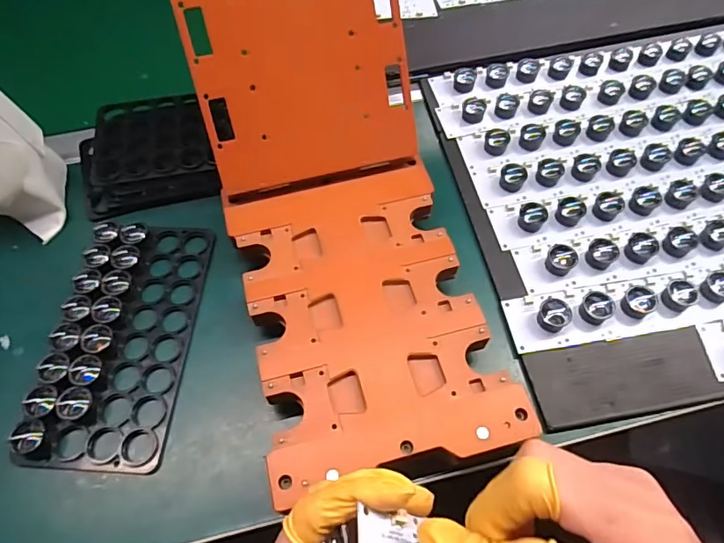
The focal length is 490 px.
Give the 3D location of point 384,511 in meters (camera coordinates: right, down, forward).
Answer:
(0.009, 0.099, 0.203)

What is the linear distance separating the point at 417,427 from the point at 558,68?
0.404 metres

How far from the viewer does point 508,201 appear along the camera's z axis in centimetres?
43.3

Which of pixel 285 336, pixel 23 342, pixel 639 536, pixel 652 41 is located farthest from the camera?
pixel 652 41

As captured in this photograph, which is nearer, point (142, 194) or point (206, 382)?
point (206, 382)

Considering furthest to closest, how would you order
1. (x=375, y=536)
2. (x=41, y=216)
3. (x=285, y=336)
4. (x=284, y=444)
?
(x=41, y=216) → (x=285, y=336) → (x=284, y=444) → (x=375, y=536)

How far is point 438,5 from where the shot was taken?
1.846 feet

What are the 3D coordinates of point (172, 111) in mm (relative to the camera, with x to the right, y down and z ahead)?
(-179, -151, 461)

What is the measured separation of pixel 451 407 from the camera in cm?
31.7

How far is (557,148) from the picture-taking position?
46.6cm

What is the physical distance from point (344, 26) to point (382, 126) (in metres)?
0.078

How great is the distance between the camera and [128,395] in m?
0.351

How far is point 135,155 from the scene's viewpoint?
441 millimetres

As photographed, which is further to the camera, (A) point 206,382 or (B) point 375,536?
(A) point 206,382

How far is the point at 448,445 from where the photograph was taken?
0.993 ft

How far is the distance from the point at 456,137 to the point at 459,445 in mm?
293

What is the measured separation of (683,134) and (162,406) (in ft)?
1.717

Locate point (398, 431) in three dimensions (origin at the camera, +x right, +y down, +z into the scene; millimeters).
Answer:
(23, 101, 309)

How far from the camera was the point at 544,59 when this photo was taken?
0.512 m

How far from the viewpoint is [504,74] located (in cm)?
50.3

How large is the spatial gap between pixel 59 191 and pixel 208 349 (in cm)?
20.4

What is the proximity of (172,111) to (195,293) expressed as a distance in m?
0.187

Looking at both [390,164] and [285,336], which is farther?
[390,164]
